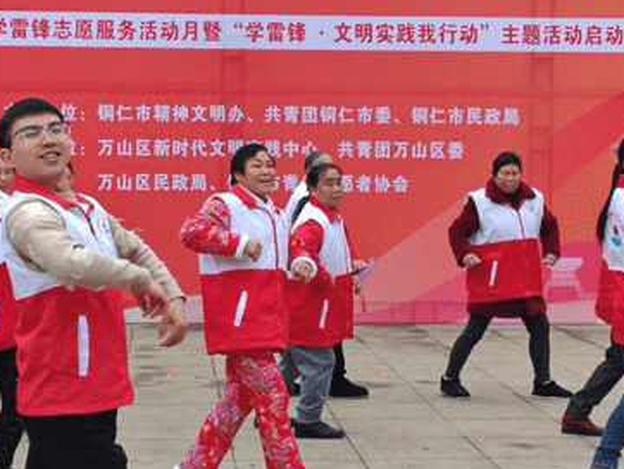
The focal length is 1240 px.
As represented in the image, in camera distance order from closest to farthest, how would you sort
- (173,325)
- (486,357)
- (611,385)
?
(173,325) → (611,385) → (486,357)

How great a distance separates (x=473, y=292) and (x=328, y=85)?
12.0ft

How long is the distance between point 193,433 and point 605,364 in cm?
235

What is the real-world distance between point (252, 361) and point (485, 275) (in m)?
3.17

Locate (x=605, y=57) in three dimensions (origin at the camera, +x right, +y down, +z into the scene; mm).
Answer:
(2739, -1649, 11641)

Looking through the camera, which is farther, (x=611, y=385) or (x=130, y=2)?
(x=130, y=2)

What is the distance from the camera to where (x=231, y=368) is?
5542 millimetres

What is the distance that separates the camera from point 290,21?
37.5 ft

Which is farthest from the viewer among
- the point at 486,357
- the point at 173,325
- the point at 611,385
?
the point at 486,357

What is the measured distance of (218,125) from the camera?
1140 centimetres

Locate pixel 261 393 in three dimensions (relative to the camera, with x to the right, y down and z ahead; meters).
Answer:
(-0.22, 0.70, 5.44)

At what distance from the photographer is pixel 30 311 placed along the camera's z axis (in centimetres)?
356

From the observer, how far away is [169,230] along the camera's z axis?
448 inches

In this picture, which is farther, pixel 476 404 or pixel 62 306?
pixel 476 404

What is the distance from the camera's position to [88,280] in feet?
10.9

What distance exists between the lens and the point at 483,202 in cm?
833

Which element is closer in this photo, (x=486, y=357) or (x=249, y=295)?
(x=249, y=295)

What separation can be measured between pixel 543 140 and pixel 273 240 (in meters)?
6.52

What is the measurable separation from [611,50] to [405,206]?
94.7 inches

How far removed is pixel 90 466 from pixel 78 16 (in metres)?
8.37

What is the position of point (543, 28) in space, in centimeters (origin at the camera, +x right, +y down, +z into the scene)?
(216, -192, 1162)

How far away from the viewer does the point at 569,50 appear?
1164 centimetres

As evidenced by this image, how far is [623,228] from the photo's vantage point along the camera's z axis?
5612 millimetres
